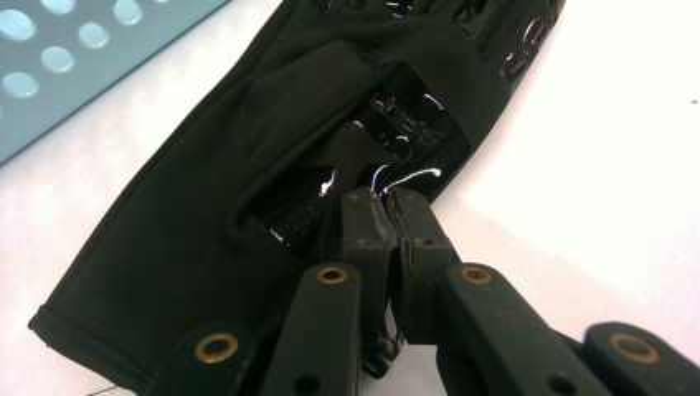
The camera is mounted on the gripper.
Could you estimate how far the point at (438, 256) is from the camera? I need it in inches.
About 2.9 inches

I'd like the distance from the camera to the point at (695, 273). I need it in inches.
About 4.1 inches

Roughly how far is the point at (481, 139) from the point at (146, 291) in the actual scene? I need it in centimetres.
About 10.0 centimetres

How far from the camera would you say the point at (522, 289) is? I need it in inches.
About 4.2 inches

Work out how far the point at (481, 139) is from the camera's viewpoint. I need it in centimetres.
About 10.8 centimetres

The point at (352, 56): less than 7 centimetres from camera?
No

